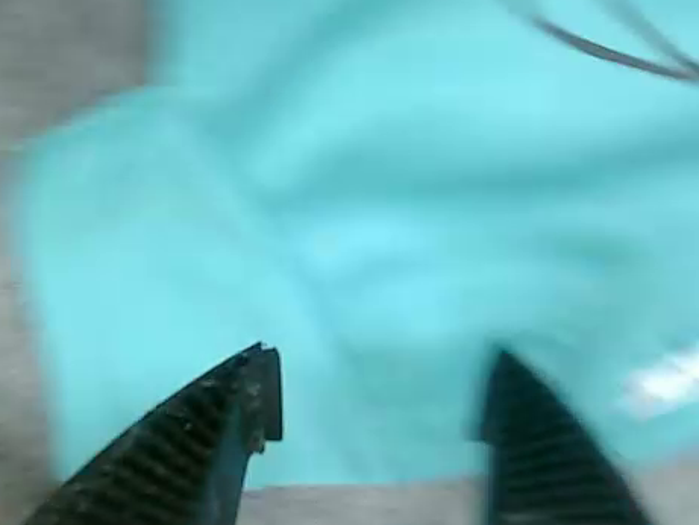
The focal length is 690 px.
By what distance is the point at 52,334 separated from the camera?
19.4 centimetres

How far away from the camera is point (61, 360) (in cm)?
19.7

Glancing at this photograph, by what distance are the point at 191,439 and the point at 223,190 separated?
9.5 cm

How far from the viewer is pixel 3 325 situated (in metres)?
0.191

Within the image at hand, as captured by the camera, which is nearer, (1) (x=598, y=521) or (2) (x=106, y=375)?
(1) (x=598, y=521)

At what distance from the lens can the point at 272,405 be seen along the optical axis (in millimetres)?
125

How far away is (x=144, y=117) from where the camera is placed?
6.90 inches

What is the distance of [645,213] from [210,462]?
159 mm

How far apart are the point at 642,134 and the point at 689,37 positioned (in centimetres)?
2.7

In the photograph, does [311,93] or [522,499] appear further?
[311,93]

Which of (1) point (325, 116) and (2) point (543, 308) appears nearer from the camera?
(1) point (325, 116)

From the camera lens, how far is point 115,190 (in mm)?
181

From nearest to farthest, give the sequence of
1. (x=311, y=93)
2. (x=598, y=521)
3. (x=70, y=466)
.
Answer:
(x=598, y=521) → (x=311, y=93) → (x=70, y=466)

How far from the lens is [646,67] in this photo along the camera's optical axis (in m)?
0.190

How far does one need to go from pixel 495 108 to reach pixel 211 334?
0.102 metres

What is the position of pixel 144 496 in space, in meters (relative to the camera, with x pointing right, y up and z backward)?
(-0.027, -0.031, -0.090)

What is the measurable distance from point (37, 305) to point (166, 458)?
112 mm

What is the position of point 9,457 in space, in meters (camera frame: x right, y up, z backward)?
(-0.103, -0.059, -0.207)

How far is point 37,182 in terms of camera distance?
0.177 metres

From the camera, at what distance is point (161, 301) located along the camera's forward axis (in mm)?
195

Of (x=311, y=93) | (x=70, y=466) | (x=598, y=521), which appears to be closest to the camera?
(x=598, y=521)

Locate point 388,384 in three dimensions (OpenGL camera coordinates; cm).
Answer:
(1.2, -3.9, -21.7)
